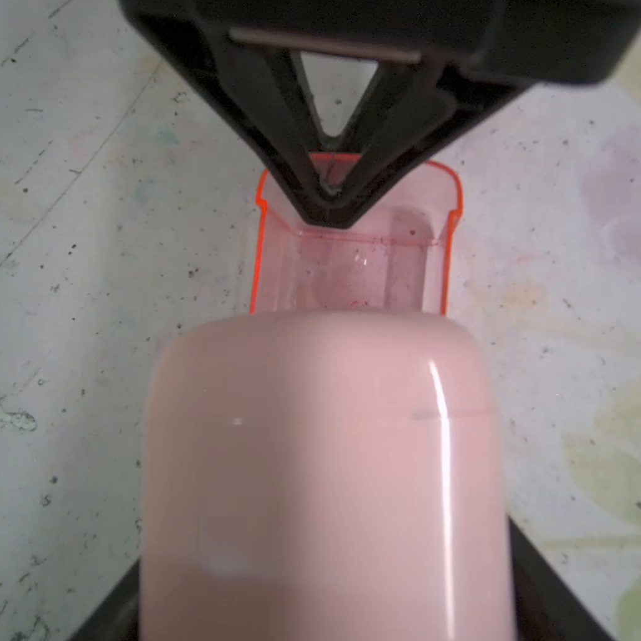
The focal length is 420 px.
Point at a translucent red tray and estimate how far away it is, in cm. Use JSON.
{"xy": [351, 268], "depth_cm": 14.1}
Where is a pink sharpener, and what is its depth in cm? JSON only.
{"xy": [325, 488], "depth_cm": 5.2}
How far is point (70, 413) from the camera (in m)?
0.15
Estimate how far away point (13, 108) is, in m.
0.17
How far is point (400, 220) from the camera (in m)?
0.14
